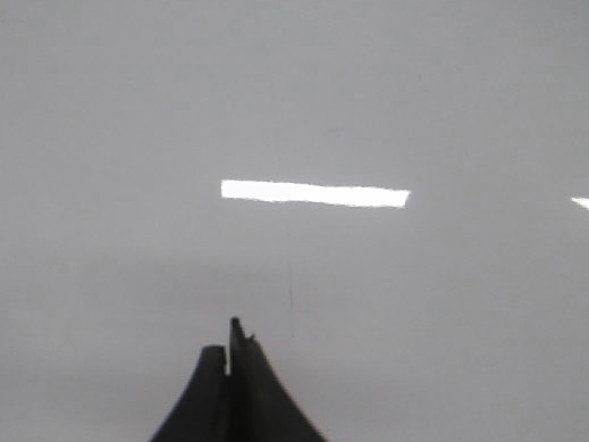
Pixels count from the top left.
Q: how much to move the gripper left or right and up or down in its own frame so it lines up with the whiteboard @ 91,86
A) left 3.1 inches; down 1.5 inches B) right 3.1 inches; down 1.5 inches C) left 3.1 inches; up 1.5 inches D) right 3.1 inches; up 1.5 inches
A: C)
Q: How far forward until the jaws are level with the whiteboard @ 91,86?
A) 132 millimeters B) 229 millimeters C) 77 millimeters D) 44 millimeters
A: B)
